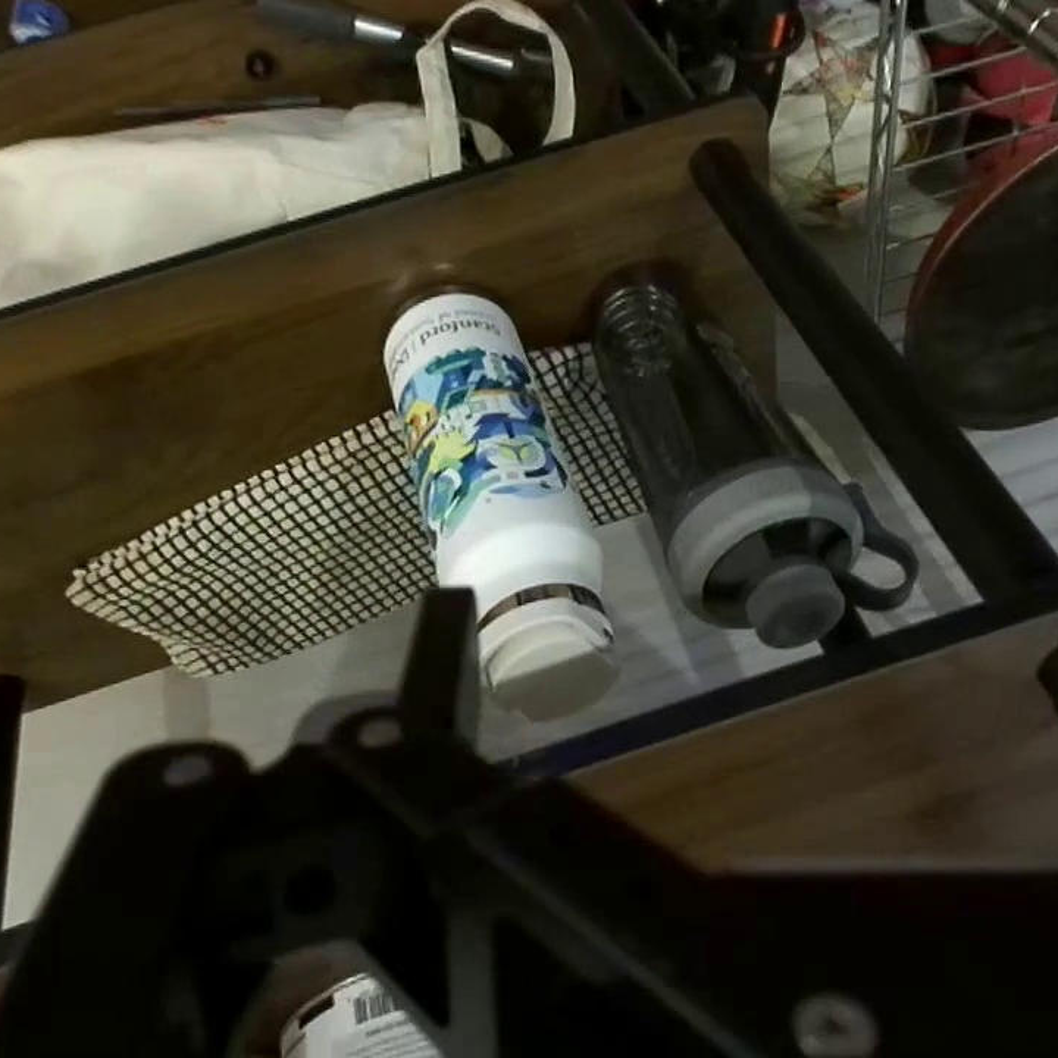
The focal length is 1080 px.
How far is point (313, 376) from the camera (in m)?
0.625
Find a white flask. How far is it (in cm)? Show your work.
Pixel: (500, 504)
Endpoints: (431, 530), (568, 477)
Span in pixels = sqrt((568 - 431)^2 + (530 - 477)^2) = 147 px
Physical span ≈ 6.8 cm
Distance = focal length * physical span / span in pixels = 1080 * 6.8 / 147 = 50.0 cm
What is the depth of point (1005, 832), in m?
0.459
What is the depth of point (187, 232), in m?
0.750
